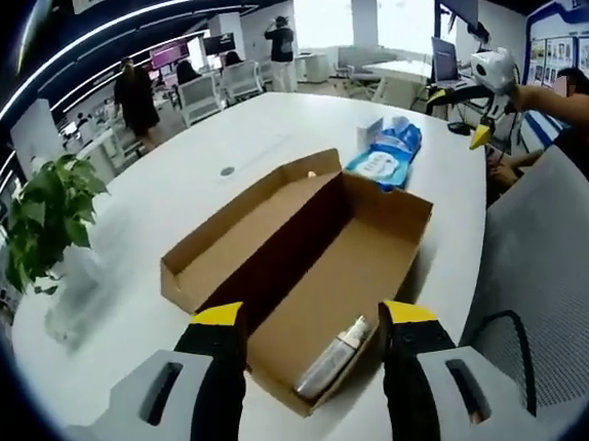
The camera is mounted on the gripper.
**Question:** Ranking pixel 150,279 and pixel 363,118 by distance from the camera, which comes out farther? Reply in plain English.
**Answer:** Comparing pixel 363,118 and pixel 150,279, the more distant object is pixel 363,118.

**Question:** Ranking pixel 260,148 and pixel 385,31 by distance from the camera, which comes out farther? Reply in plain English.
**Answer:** Comparing pixel 385,31 and pixel 260,148, the more distant object is pixel 385,31.

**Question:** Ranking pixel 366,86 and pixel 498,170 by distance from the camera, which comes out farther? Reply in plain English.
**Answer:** Comparing pixel 498,170 and pixel 366,86, the more distant object is pixel 366,86.

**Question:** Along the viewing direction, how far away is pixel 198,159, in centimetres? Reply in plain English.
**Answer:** Measured from the camera, pixel 198,159 is 63.4 cm away.

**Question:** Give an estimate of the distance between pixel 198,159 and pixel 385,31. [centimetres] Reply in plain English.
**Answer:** Taking depth into account, pixel 198,159 and pixel 385,31 are 496.1 cm apart.

